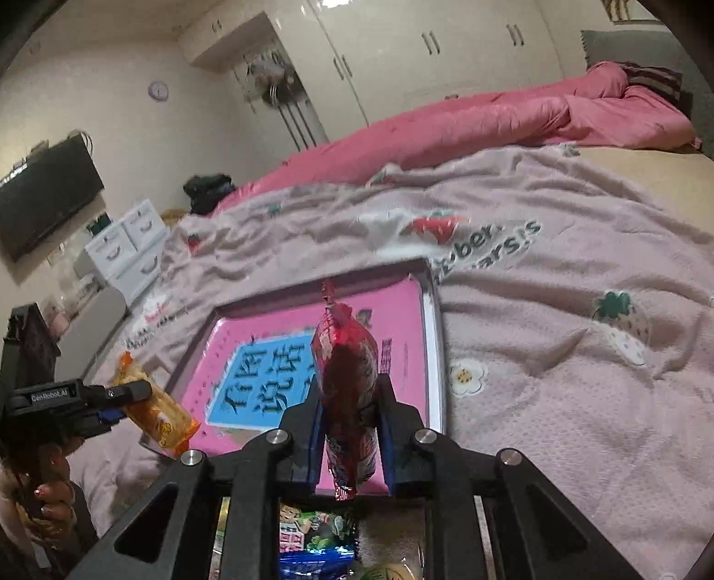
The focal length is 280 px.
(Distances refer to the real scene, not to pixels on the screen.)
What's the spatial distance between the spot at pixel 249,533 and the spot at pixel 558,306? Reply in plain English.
Straight-line distance, the spot at pixel 249,533 to the spot at pixel 558,306: 24.8 cm.
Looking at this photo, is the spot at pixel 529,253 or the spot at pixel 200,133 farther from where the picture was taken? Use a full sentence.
In this photo, of the spot at pixel 529,253 and the spot at pixel 200,133, the more distant one is the spot at pixel 200,133.
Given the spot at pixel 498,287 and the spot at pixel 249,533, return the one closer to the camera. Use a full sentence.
Of the spot at pixel 498,287 and the spot at pixel 249,533, the camera is closer to the spot at pixel 249,533.
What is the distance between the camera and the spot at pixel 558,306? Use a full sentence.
The camera sees the spot at pixel 558,306 at a depth of 19.2 cm.
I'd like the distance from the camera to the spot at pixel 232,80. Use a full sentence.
The depth of the spot at pixel 232,80 is 242.2 cm.
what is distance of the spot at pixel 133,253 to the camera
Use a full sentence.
The photo places the spot at pixel 133,253 at a depth of 117.2 cm.
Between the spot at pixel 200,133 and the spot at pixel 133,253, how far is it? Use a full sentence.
A straight line from the spot at pixel 133,253 to the spot at pixel 200,133 would be 160.2 cm long.
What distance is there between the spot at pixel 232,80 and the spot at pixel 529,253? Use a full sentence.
The straight-line distance between the spot at pixel 232,80 and the spot at pixel 529,253 is 368.0 cm.
